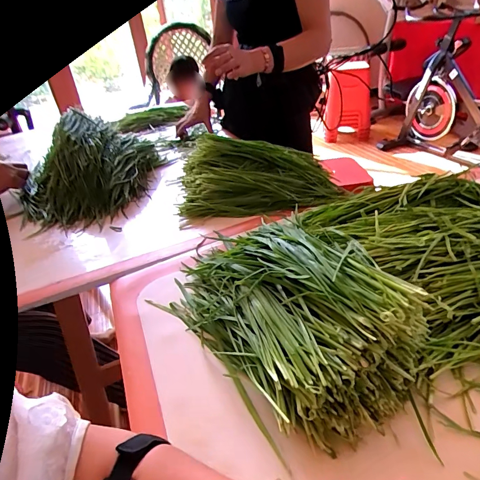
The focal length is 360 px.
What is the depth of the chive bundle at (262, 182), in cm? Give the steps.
Endpoints: (179, 204), (344, 195)
Real size ≈ 34.7 cm
Apparent size = sqrt((344 - 179)^2 + (204 - 195)^2) = 165 px
Distance = focal length * real size / apparent size = 360 * 34.7 / 165 = 75.7 cm
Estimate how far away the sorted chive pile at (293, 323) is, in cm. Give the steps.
Endpoints: (226, 239), (397, 410)
Real size ≈ 30.2 cm
Apparent size = sqrt((397 - 226)^2 + (410 - 239)^2) = 242 px
Distance = focal length * real size / apparent size = 360 * 30.2 / 242 = 44.9 cm
